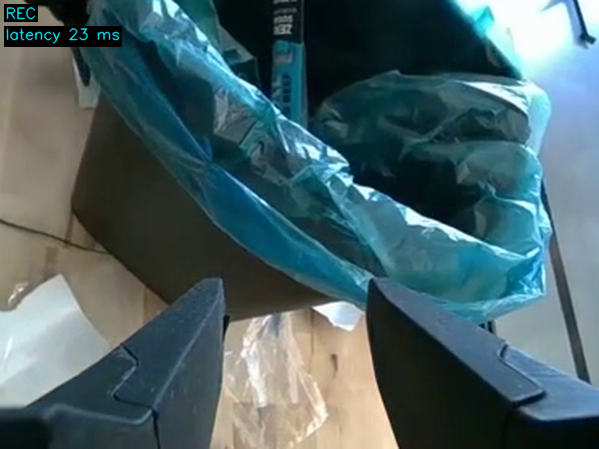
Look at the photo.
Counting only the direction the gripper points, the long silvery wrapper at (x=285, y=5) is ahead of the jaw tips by 20.8cm.
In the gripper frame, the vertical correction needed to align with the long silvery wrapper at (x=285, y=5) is 6.2cm up.
